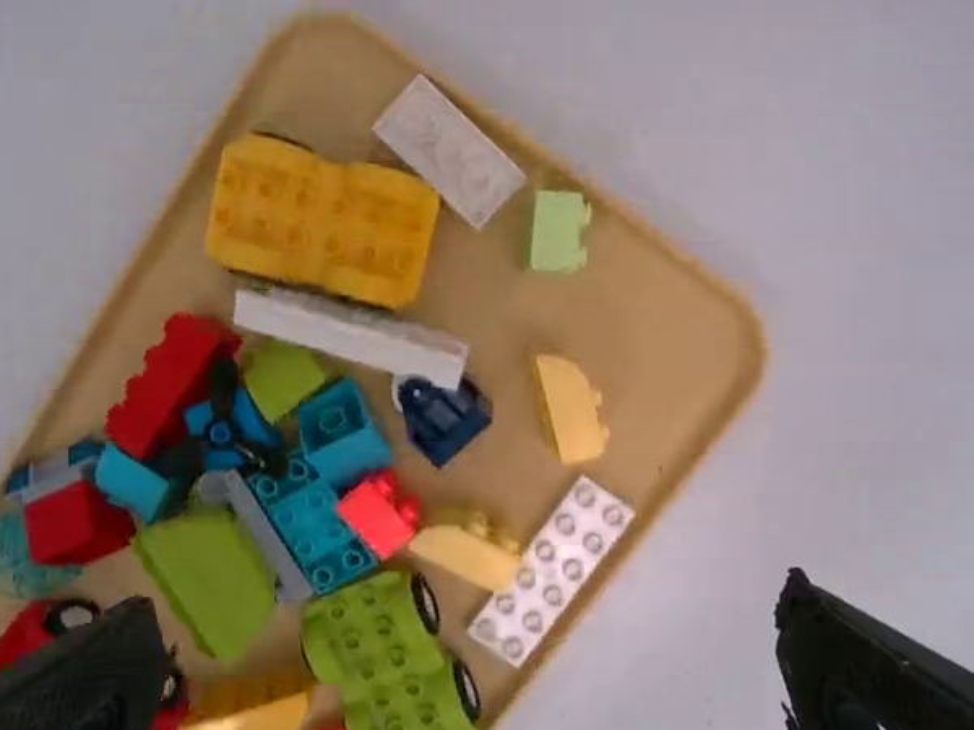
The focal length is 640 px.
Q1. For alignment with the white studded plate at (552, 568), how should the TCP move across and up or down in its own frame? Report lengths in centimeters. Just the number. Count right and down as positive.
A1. (4.0, 13.7)

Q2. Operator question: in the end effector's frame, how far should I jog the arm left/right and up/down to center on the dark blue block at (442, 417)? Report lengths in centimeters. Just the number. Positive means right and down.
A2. (-1.2, 5.5)

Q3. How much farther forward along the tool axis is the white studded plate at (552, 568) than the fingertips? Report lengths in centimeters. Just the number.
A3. 16.7

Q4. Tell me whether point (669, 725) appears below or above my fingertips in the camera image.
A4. Below

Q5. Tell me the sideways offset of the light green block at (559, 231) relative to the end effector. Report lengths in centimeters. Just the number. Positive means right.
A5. 3.8

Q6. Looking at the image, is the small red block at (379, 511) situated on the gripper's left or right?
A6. left

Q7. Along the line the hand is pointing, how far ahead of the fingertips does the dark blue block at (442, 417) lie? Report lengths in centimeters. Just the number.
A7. 17.0

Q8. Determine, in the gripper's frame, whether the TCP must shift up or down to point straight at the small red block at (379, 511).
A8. down

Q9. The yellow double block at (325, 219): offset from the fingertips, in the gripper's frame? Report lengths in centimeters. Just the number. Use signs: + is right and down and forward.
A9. (-6.3, -2.0, 21.0)

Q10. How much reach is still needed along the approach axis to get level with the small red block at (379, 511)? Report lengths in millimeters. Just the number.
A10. 159

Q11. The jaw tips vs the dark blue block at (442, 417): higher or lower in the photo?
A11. Lower

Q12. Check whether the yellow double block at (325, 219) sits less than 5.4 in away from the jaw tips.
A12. No

